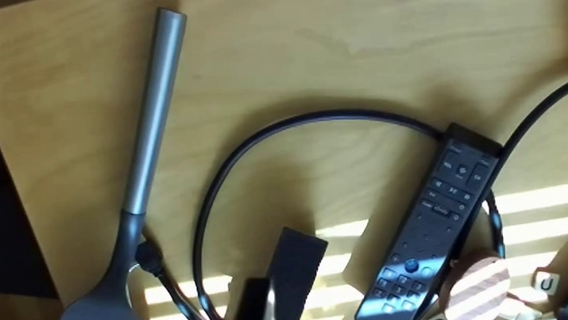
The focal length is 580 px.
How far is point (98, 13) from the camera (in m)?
0.443
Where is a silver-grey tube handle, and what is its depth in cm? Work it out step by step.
Location: (169, 25)
Edge pixels: (136, 214), (172, 11)
Size in the image = sqrt((172 - 136)^2 + (214 - 11)^2) = 206 px
Real size ≈ 15.7 cm
Distance from the camera = focal length * real size / size in the image = 580 * 15.7 / 206 = 44.2 cm
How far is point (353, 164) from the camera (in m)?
0.473
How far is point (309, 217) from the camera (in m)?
0.489
